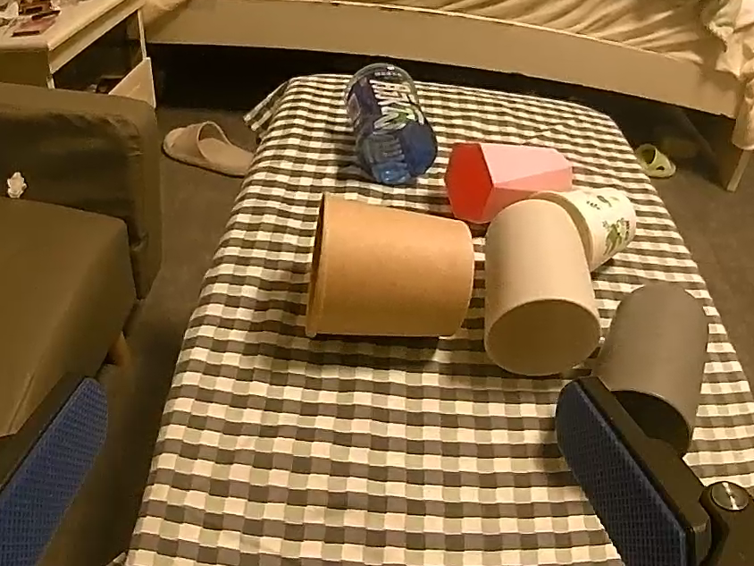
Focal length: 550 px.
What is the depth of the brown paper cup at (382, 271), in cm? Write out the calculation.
Real span ≈ 9.2 cm
Edges: (312, 264), (473, 281)
Span in the image = √((473 − 312)² + (281 − 264)²) = 162 px
Depth = focal length × real span ÷ span in the image = 550 × 9.2 ÷ 162 = 31.2 cm
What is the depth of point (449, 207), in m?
0.451
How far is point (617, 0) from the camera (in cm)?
118.5
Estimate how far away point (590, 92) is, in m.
1.552
